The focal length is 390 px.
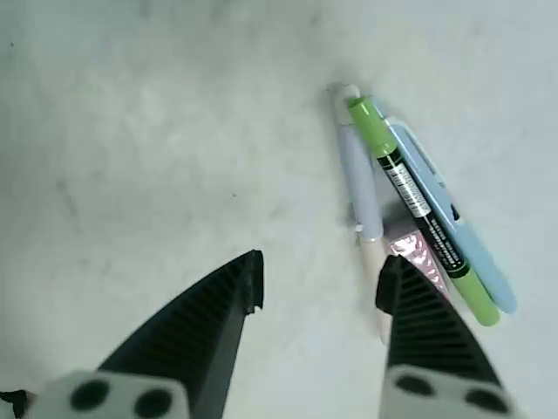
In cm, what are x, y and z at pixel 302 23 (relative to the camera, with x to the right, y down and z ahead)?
(0.6, -7.7, 16.3)

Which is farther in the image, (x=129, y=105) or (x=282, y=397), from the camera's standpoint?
(x=282, y=397)

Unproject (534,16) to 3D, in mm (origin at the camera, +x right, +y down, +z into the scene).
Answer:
(101, -79, 161)

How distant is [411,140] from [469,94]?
0.031 m

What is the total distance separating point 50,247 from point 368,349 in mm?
181

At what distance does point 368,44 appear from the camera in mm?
166

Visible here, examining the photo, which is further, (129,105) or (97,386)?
(129,105)

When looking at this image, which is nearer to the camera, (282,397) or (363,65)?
(363,65)

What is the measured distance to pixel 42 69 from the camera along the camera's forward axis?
0.170 m

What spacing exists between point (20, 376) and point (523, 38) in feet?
1.053

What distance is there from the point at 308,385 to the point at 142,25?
20.9 centimetres

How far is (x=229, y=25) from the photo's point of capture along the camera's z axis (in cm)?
16.4

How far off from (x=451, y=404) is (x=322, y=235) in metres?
0.131

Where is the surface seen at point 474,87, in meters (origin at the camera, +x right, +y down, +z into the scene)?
(0.081, -0.053, 0.172)

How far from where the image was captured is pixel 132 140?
0.596ft

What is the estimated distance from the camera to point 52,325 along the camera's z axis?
8.75 inches

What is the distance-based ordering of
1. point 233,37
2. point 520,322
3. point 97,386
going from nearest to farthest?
point 97,386
point 233,37
point 520,322

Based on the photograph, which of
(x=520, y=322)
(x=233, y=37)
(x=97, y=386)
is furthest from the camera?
(x=520, y=322)

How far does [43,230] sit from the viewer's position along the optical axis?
0.200 m

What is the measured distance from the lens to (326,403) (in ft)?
0.795

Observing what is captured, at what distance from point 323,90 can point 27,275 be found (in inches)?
7.13

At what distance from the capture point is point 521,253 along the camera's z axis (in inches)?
7.96

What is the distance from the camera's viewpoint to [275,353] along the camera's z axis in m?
0.228
